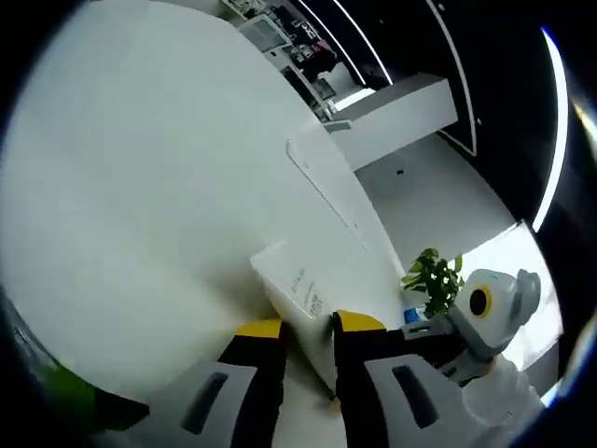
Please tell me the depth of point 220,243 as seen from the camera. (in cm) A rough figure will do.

11

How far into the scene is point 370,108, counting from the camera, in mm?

2349

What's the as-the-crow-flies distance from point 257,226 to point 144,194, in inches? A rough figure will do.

4

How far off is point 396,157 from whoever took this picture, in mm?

3318

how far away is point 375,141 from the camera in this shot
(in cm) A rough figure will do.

261

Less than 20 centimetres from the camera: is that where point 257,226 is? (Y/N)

Y

